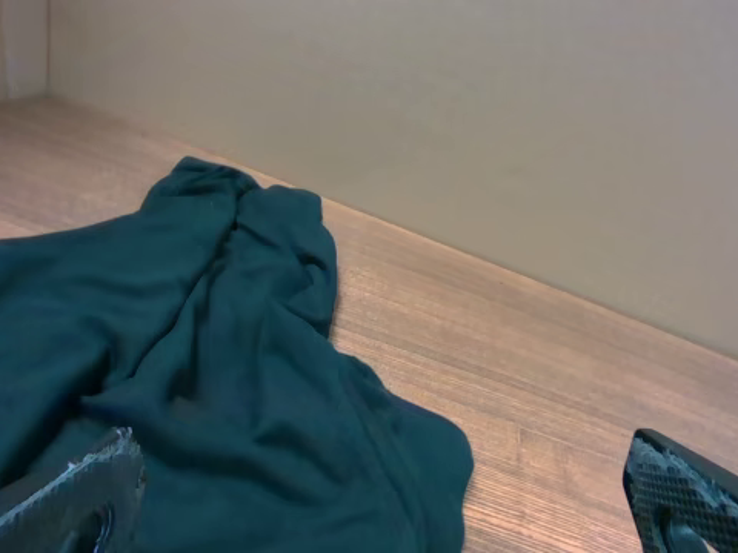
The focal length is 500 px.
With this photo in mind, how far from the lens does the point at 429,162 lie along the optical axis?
0.58 meters

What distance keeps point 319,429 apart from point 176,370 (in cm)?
8.9

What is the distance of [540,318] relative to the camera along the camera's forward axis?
53.6cm

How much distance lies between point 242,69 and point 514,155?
1.069 ft

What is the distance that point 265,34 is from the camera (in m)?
0.55

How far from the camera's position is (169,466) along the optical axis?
0.25 metres

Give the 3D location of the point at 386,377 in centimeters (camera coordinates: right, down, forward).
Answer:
(1.4, 7.6, 37.9)

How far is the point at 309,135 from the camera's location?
0.60 meters

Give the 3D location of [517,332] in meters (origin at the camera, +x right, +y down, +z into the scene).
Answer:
(0.149, 0.056, 0.496)

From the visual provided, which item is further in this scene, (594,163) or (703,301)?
(703,301)

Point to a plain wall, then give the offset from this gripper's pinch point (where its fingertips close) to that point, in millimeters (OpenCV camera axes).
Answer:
[512, 139], offset (156, -186, 449)

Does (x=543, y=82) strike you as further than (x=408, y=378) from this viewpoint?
Yes

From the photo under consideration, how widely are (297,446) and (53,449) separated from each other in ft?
0.38

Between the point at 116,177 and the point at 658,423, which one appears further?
the point at 116,177

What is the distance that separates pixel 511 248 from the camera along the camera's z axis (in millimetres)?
608

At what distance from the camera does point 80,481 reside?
78 mm

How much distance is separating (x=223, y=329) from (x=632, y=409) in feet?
1.19

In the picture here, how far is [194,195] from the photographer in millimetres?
486
